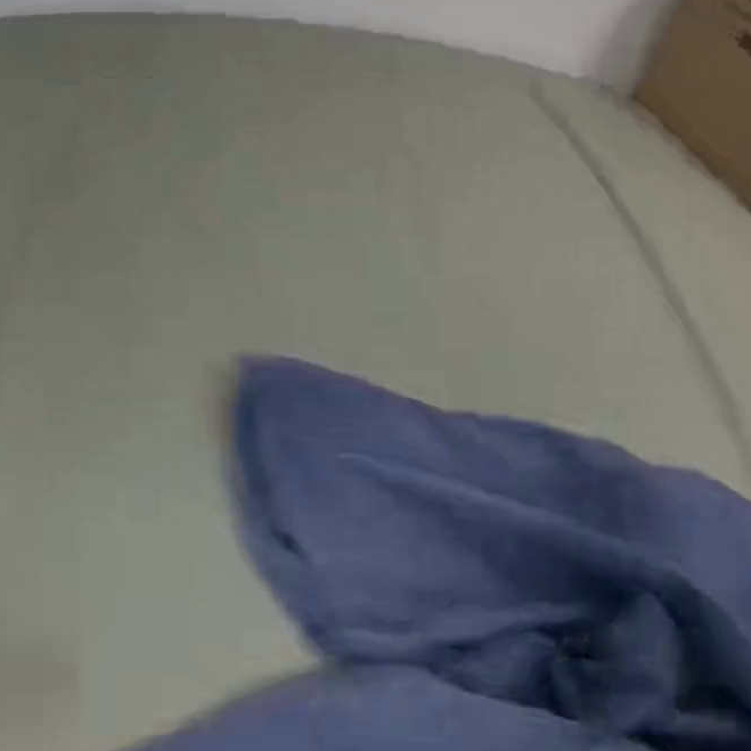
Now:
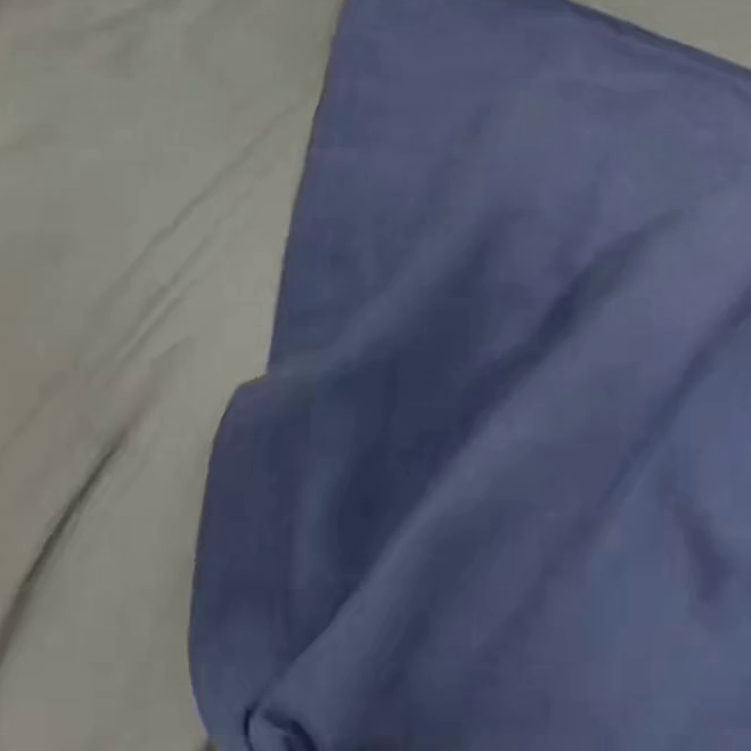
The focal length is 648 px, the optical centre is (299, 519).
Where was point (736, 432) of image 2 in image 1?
out of view
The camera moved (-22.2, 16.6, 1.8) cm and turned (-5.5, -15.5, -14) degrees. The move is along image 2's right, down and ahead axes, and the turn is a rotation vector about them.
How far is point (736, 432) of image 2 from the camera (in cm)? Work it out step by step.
In image 1: out of view, so can't triangulate
Depth by eye ≈ 18.4 cm
